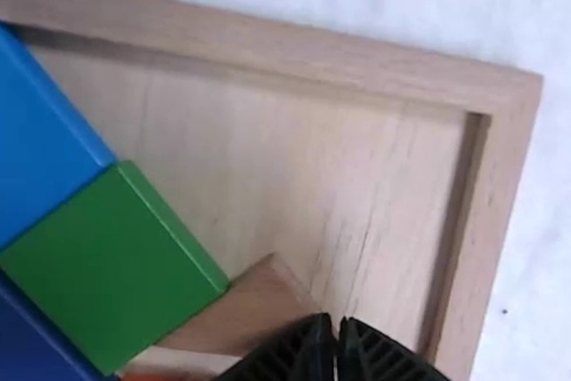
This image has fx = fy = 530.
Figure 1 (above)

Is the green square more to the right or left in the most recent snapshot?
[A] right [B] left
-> B
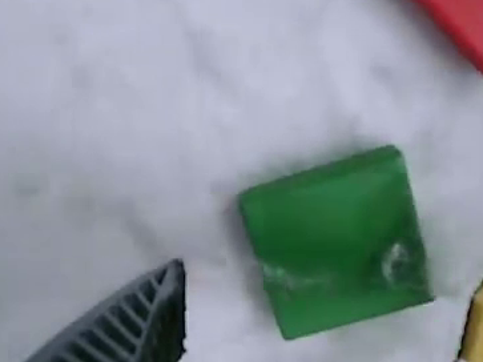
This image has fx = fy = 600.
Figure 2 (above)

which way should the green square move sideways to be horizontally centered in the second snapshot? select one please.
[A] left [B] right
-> A
